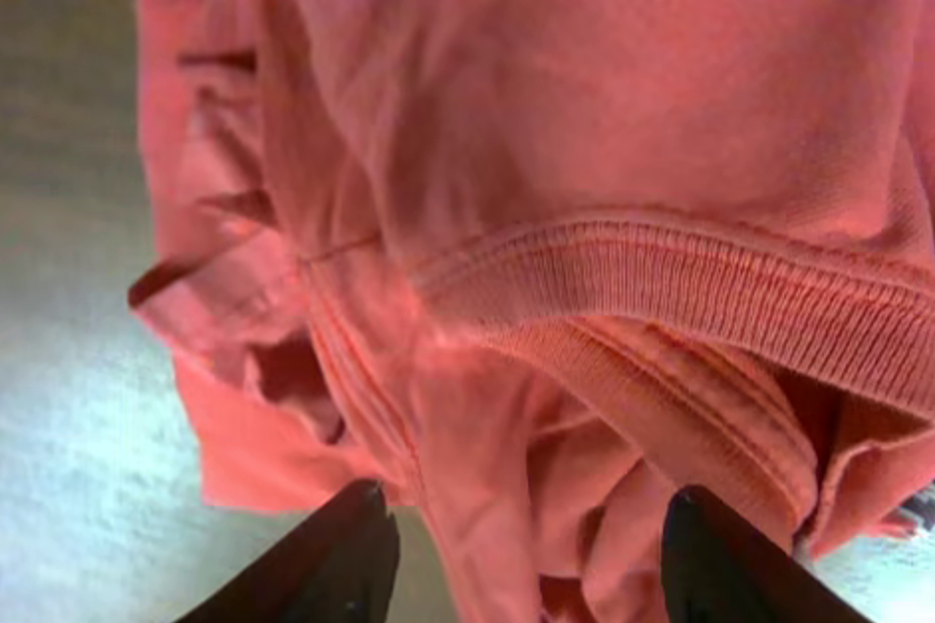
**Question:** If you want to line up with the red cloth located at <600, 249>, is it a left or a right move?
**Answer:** right

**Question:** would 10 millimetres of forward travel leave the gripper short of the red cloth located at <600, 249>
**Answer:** yes

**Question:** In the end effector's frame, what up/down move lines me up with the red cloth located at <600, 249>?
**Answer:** 43 millimetres up

